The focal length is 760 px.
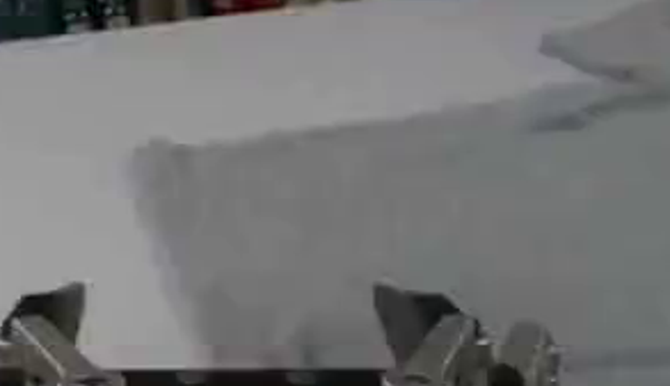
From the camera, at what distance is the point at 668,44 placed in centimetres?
65.0

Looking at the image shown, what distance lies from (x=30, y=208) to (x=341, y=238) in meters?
0.179

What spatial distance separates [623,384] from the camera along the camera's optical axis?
356mm

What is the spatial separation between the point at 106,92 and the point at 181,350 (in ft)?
0.848

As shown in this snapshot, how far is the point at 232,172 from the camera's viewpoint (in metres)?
0.467

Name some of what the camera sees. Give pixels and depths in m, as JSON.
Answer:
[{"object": "shirt", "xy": [552, 193], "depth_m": 0.473}]

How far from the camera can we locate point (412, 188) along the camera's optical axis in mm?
465

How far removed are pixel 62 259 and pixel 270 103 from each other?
0.676 ft

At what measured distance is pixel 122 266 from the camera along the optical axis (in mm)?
388

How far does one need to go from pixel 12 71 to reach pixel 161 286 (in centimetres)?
27.9

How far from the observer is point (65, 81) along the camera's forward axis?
1.791 ft

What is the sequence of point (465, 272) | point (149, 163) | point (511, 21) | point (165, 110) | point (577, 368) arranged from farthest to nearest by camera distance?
point (511, 21)
point (165, 110)
point (149, 163)
point (465, 272)
point (577, 368)

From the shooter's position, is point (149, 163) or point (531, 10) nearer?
point (149, 163)

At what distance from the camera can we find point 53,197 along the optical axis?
1.411ft

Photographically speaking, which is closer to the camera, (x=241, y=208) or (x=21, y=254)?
(x=21, y=254)

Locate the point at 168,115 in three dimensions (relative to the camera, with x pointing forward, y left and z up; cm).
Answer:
(51.5, 11.7, 5.4)

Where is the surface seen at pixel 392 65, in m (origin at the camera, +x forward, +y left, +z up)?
(0.596, -0.042, 0.100)

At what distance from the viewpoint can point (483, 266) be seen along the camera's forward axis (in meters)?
0.413
